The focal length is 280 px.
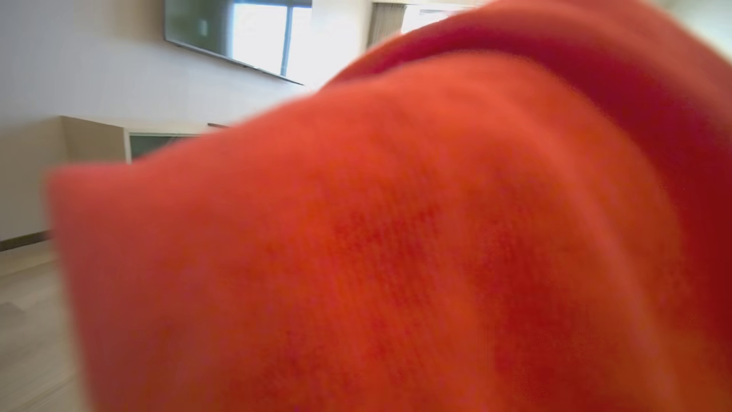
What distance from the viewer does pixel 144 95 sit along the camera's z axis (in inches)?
51.64

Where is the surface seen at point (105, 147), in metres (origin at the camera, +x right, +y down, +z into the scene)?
(-0.972, -0.215, 1.030)

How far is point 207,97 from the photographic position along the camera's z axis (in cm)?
160.3

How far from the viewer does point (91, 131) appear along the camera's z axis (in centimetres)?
103.6

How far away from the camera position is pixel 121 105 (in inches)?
48.59

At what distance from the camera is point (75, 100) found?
1084 millimetres

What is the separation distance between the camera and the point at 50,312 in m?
0.761

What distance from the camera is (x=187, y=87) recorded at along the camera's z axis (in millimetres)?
1484

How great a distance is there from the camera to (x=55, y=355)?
2.099 ft

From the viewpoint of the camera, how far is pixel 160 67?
134.4cm
